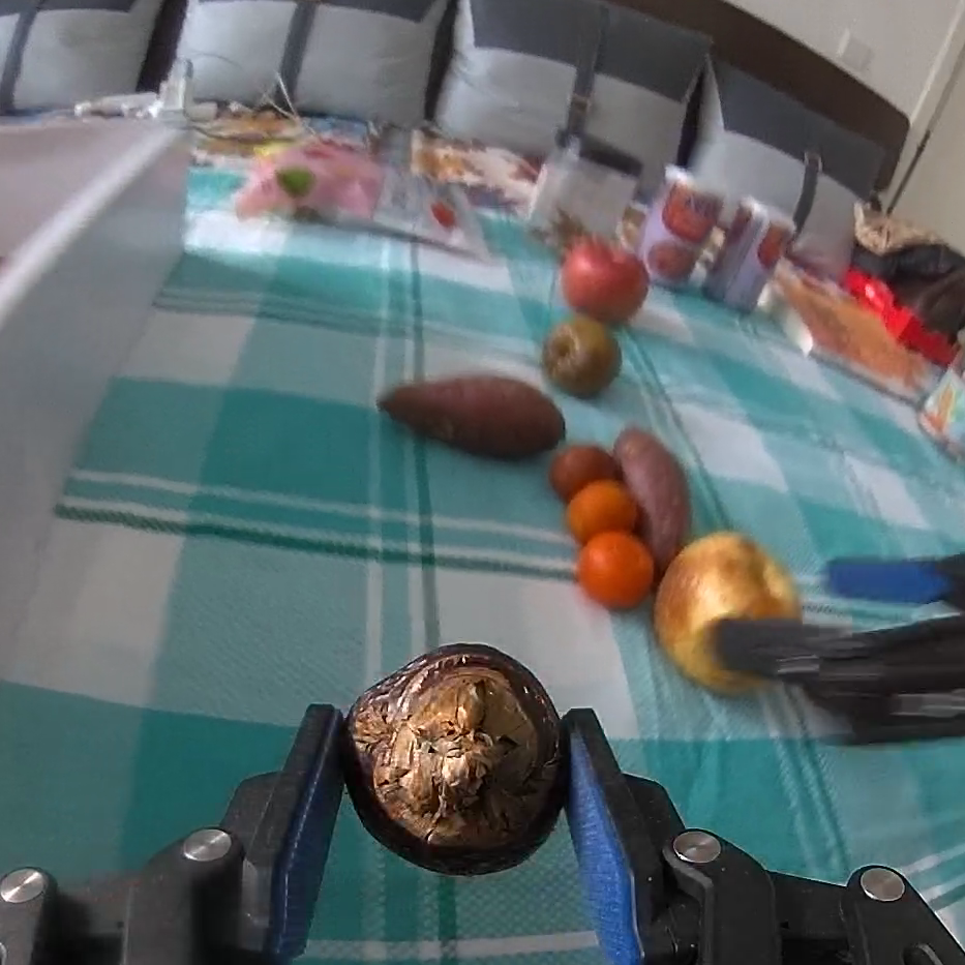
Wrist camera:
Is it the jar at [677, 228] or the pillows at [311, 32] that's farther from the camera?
pillows
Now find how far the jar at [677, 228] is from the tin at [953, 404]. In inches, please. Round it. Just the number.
14
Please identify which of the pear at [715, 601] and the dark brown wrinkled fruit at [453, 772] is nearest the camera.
dark brown wrinkled fruit
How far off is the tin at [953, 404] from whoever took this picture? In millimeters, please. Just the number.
517
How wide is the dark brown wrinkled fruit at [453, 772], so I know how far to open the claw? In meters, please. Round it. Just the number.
0.04
